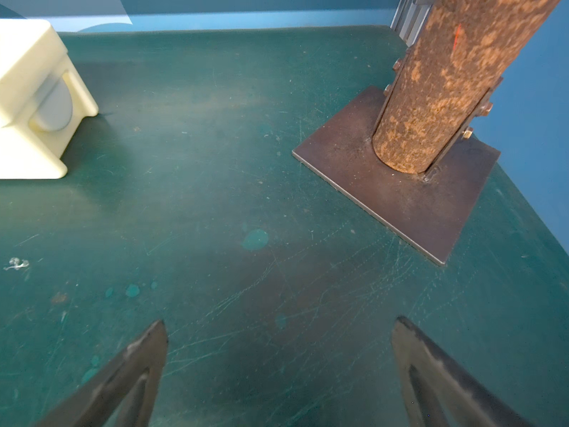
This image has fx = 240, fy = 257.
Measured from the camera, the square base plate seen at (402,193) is 8.6 inches away.
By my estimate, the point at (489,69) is 5.7 inches from the camera.
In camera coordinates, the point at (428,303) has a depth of 6.8 inches.
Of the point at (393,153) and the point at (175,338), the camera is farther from the point at (393,153).
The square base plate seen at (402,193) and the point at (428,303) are 3.4 inches apart.
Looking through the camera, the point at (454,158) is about 9.7 inches away.
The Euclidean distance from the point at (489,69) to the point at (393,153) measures 3.2 inches.
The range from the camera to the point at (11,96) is 5.6 inches.
